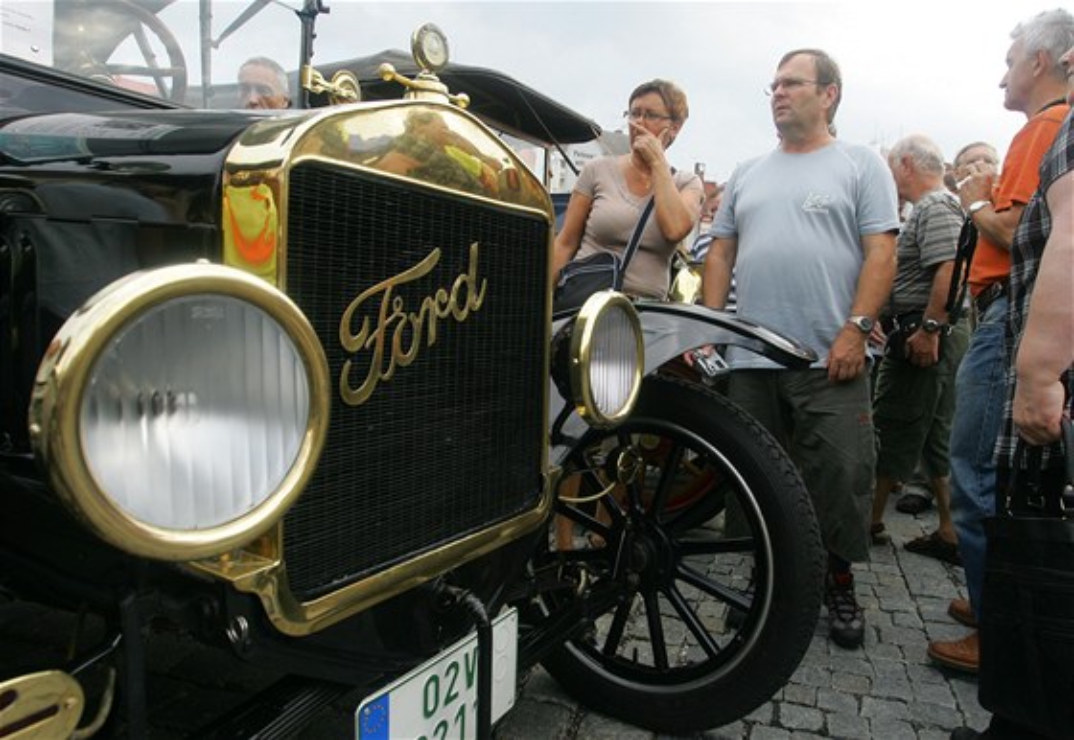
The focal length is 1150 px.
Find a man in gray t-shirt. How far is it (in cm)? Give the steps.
Pixel: (814, 298)
Opposite edges: (796, 50), (837, 643)
Size in pixels = sqrt((837 - 796)**2 + (643 - 50)**2) = 594 px
True size ~ 154.7 cm
Distance from the camera = focal length * true size / size in pixels = 1150 * 154.7 / 594 = 299.5 cm
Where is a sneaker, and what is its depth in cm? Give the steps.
Pixel: (844, 612)
Opposite edges: (835, 574), (852, 648)
Size in pixels = sqrt((852 - 835)**2 + (648 - 574)**2) = 76 px
True size ~ 19.9 cm
Distance from the camera = focal length * true size / size in pixels = 1150 * 19.9 / 76 = 301.1 cm
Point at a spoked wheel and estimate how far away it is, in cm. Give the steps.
Pixel: (681, 562)
Opposite edges: (677, 731), (685, 382)
Size in pixels = sqrt((685 - 677)**2 + (731 - 382)**2) = 349 px
True size ~ 75.0 cm
Distance from the camera = focal length * true size / size in pixels = 1150 * 75.0 / 349 = 247.1 cm
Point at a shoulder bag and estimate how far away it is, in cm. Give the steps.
Pixel: (595, 273)
Opposite edges: (553, 309), (651, 211)
Size in pixels = sqrt((651 - 553)**2 + (309 - 211)**2) = 139 px
True size ~ 35.3 cm
Distance from the camera = focal length * true size / size in pixels = 1150 * 35.3 / 139 = 292.1 cm
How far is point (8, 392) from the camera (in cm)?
182.8
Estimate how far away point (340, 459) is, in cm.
189.9
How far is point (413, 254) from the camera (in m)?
1.96
